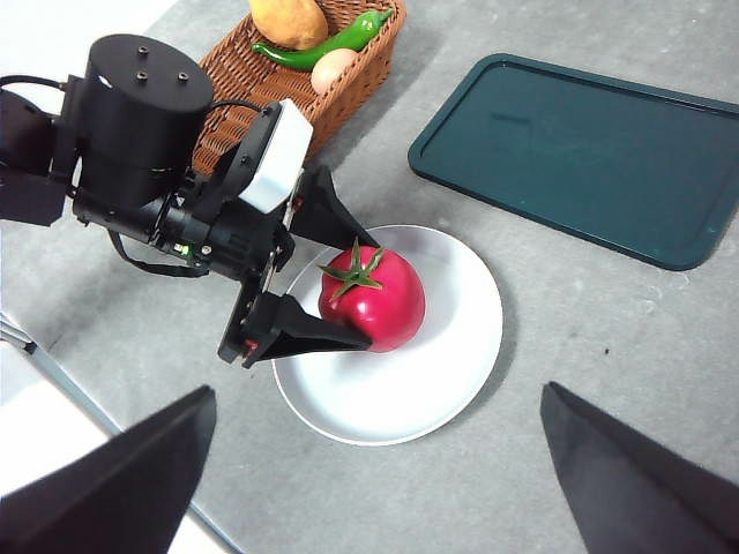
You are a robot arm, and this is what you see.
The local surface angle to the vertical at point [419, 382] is 89 deg.
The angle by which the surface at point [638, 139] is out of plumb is 89 deg.
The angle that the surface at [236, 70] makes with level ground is 74 deg.
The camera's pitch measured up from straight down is 35 deg.
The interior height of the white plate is 1.4 centimetres.
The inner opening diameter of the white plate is 17.3 centimetres.
